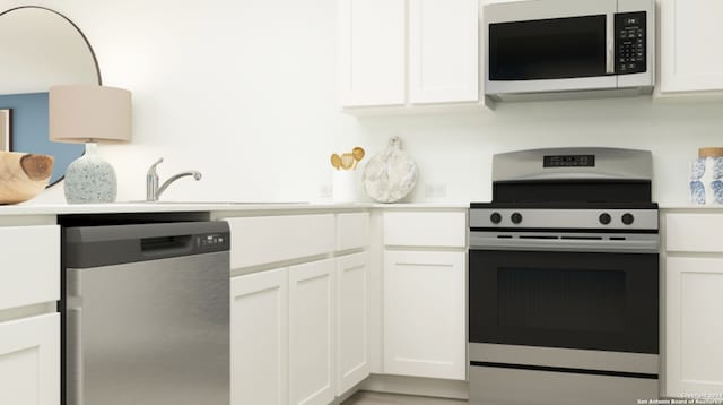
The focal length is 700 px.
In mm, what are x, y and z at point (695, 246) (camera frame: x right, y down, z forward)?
(1428, 186, 2990)

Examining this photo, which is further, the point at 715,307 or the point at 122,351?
the point at 715,307

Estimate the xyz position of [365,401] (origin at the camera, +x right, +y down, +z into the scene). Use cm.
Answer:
(2, 94, 333)

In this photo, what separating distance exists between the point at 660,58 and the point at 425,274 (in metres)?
1.45

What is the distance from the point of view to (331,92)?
13.0ft

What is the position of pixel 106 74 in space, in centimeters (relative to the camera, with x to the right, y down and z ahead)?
(-159, -80, 436)

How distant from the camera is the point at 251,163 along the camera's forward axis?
13.3 feet

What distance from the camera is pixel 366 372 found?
332cm

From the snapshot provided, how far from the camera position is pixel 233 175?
4094 mm

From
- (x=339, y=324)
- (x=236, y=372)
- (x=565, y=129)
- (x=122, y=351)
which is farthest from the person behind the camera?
(x=565, y=129)

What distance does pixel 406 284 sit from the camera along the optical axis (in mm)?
3352

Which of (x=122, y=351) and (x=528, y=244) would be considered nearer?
(x=122, y=351)

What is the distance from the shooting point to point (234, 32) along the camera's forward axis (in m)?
4.13

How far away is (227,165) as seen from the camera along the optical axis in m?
4.11

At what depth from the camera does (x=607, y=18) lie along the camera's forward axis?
317 cm

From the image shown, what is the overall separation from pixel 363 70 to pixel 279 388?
69.0 inches

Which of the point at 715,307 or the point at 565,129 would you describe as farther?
the point at 565,129

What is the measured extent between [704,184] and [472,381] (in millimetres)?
1399

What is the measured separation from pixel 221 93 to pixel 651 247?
8.26ft

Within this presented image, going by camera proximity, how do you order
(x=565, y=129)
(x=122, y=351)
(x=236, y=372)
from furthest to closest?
(x=565, y=129) → (x=236, y=372) → (x=122, y=351)

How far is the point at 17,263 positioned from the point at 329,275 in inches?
62.1

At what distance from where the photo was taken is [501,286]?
3164 mm

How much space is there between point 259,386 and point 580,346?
4.94 feet
